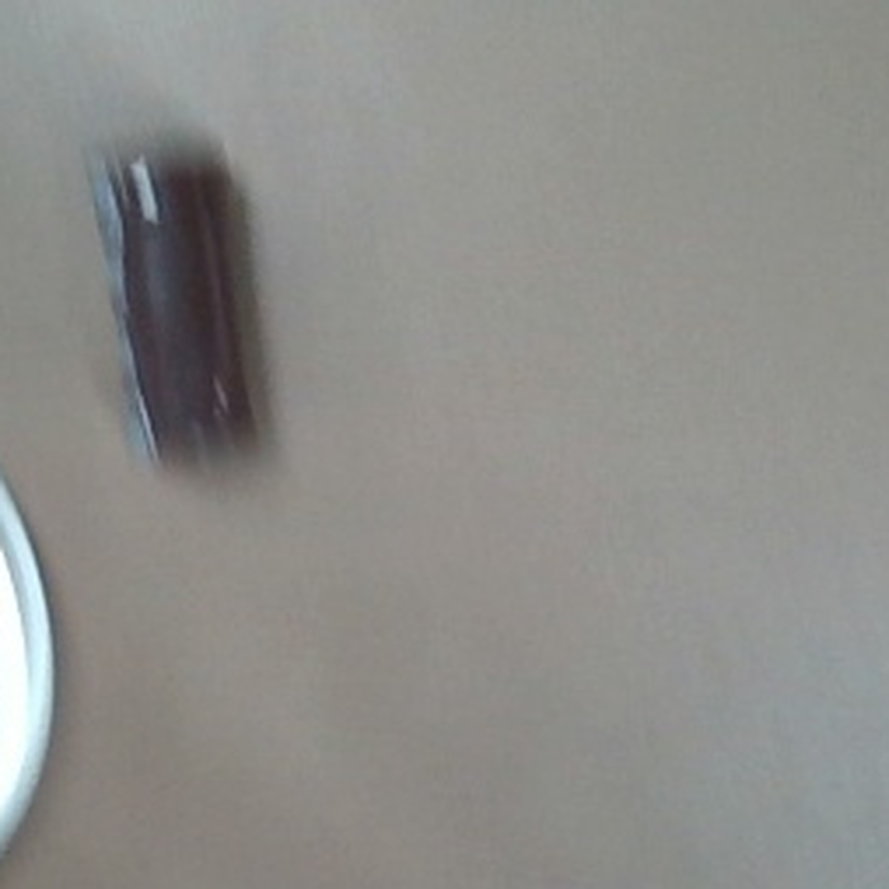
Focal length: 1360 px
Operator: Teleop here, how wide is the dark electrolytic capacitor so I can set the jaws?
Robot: Maybe 1.0in.
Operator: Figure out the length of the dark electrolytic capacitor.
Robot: Roughly 2.5in.
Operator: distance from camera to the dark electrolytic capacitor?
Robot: Roughly 10.9in from the viewpoint.
